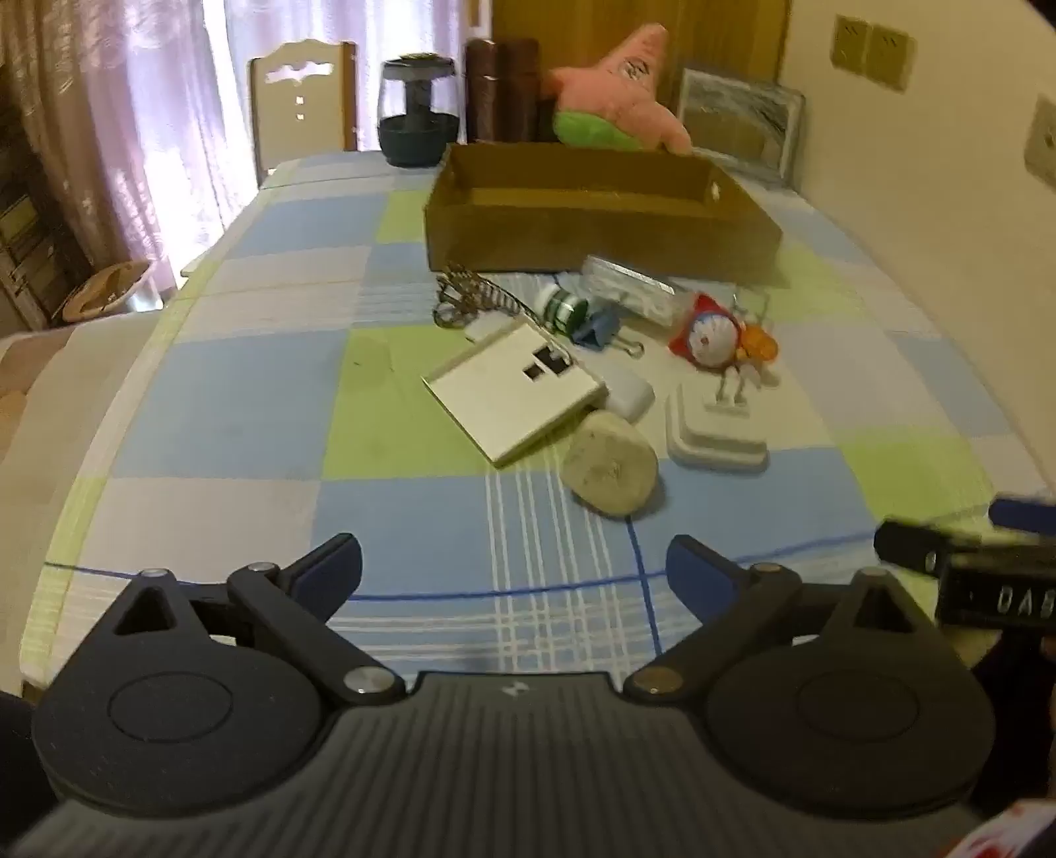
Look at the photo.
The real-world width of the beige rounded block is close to 5.1cm.
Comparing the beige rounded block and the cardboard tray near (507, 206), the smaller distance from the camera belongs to the beige rounded block.
